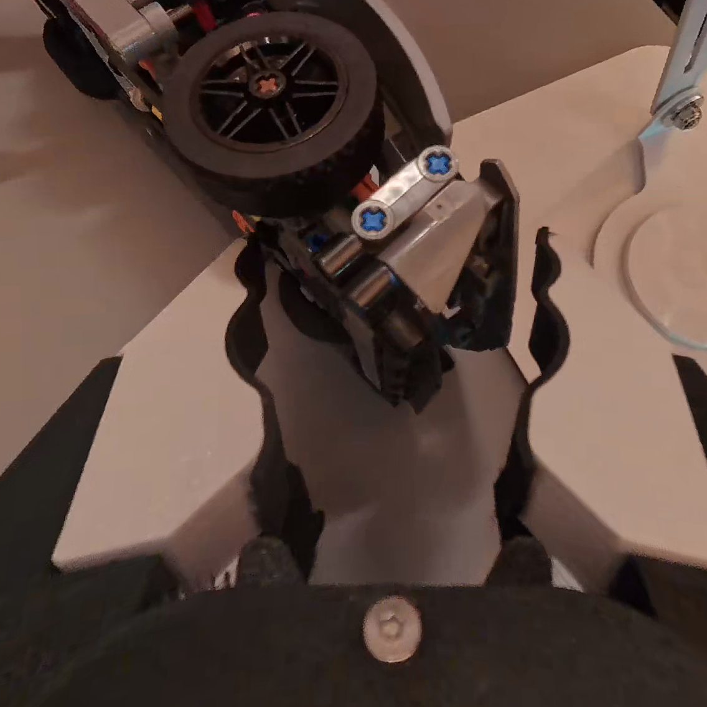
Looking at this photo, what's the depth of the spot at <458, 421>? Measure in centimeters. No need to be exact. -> 19 centimeters.
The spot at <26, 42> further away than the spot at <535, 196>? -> Yes.
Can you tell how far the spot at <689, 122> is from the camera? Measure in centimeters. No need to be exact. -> 19 centimeters.
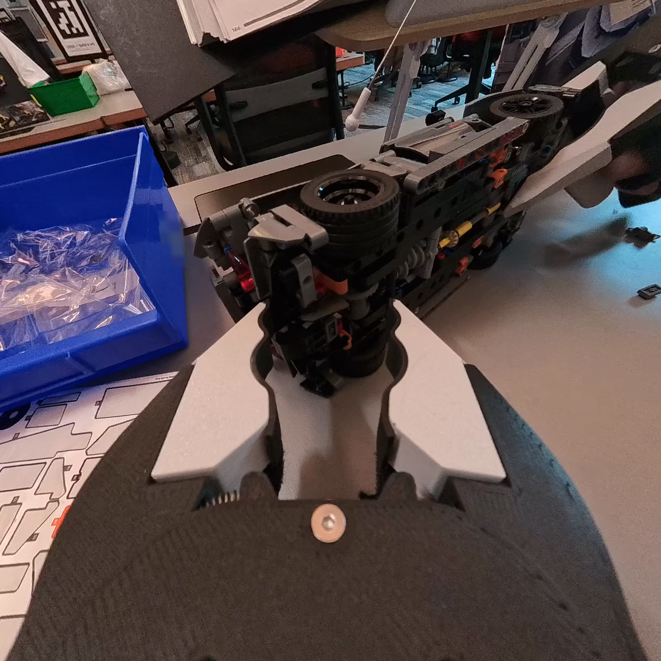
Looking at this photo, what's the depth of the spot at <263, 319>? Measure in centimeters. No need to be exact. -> 12 centimeters.
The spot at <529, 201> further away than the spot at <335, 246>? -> Yes.
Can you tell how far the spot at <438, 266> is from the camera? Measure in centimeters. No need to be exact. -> 20 centimeters.
